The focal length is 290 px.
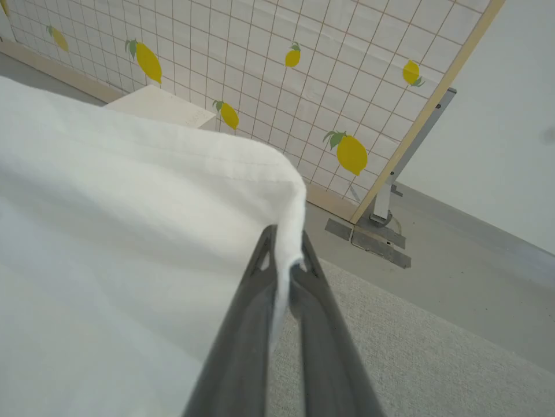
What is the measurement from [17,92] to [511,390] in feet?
1.382

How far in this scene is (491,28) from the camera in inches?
22.60

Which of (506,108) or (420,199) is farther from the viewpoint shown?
(420,199)

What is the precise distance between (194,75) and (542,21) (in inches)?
30.25

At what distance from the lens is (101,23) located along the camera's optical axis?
2.481 ft

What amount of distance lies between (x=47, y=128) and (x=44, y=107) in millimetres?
13

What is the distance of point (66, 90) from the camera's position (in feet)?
3.110

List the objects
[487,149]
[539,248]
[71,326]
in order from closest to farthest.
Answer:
[71,326]
[487,149]
[539,248]

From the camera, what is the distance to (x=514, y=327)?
0.740 m

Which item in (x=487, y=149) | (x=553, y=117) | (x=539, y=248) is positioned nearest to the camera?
(x=553, y=117)

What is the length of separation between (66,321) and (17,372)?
34mm

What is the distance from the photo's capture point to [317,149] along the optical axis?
73.4 centimetres

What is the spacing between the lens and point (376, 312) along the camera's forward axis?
0.842ft

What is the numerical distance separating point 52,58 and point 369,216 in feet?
3.831

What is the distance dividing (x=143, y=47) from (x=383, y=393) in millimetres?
900

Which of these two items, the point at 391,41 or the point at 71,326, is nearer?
the point at 71,326

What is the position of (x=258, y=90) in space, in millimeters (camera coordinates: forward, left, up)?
(698, 46, 289)

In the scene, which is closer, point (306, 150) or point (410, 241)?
point (306, 150)

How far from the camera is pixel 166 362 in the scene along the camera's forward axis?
6.58 inches

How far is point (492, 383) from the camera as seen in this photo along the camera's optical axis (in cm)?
23.5

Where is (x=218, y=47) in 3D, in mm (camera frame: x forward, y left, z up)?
(670, 139, 381)

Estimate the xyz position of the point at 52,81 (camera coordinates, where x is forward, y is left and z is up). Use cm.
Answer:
(96.5, 79.2, 44.6)

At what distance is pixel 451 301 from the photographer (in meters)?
0.748
